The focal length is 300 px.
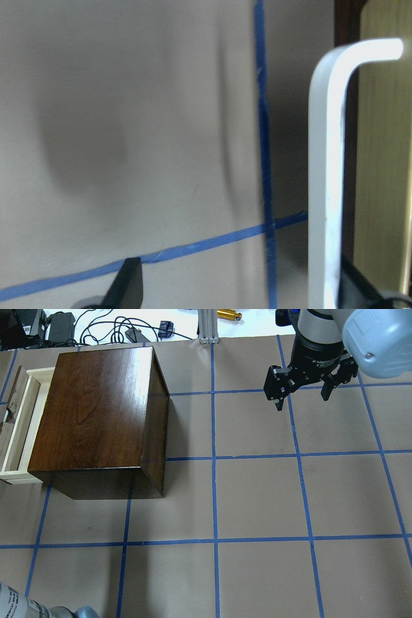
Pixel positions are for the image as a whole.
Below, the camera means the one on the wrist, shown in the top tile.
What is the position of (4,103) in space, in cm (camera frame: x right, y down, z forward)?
(-13.5, -3.3, 19.5)

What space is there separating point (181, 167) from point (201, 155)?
0.020m

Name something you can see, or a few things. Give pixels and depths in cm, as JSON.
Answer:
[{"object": "pale drawer handle", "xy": [328, 174], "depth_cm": 13.7}]

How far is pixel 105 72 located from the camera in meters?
0.214

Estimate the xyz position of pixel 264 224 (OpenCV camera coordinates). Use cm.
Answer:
(5.4, 7.1, 30.2)

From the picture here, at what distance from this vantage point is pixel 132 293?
125 mm

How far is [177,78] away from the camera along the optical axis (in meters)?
0.236

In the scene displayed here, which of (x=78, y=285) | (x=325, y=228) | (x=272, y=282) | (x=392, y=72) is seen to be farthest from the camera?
(x=272, y=282)

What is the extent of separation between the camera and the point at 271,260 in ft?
1.041

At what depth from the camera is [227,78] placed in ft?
0.828

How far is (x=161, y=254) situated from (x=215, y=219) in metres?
0.057

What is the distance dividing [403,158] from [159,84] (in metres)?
0.169

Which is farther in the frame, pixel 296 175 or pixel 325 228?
pixel 296 175

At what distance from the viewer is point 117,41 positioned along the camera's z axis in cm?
21.2

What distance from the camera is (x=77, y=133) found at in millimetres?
216

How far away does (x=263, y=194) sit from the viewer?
293 mm

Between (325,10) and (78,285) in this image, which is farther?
(325,10)

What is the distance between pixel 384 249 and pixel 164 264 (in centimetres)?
17.7
